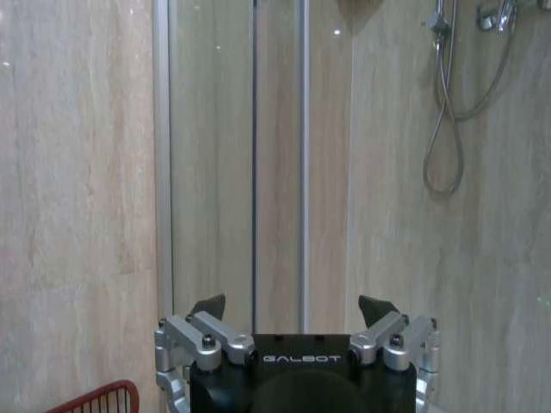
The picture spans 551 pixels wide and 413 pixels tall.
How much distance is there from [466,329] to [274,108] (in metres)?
0.913

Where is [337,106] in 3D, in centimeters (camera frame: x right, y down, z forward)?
(25.2, -33.6, 119.2)

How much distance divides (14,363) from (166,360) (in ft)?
2.174

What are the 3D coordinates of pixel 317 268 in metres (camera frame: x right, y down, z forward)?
(0.162, 0.175, 1.156)

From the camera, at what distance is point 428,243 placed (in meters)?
1.016

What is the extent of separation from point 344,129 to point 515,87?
575 mm

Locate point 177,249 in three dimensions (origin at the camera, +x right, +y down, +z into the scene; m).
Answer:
(-0.244, 0.070, 0.682)

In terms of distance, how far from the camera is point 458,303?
37.36 inches

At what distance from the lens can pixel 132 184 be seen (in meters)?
0.687

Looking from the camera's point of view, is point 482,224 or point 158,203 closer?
point 158,203

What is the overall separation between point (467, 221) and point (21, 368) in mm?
1231

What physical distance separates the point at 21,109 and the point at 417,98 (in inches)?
45.15

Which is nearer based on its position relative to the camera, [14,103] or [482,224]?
[14,103]

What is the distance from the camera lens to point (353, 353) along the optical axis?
0.414 ft

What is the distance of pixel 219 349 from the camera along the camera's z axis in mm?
125

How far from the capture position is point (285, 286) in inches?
17.13

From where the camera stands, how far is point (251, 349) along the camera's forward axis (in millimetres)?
123

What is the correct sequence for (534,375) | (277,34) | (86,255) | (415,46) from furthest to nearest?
(415,46), (534,375), (86,255), (277,34)

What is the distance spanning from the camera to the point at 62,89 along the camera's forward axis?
0.588 metres

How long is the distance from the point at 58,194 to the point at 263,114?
1.578 feet

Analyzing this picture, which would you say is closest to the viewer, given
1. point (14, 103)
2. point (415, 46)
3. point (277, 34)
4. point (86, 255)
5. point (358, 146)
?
point (277, 34)

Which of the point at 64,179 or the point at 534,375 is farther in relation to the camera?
the point at 534,375

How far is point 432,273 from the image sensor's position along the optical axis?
1008 mm
